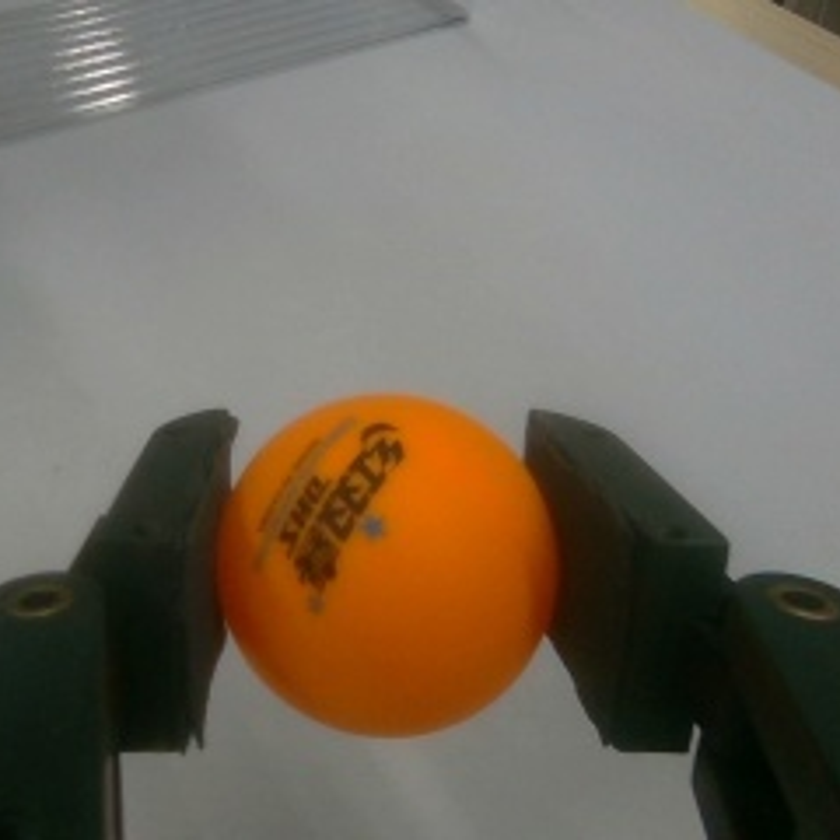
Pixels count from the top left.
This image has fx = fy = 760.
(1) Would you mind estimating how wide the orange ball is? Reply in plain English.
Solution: Around 0.037 meters, I'd say.
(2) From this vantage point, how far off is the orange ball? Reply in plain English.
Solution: Roughly 0.074 meters from the viewpoint.
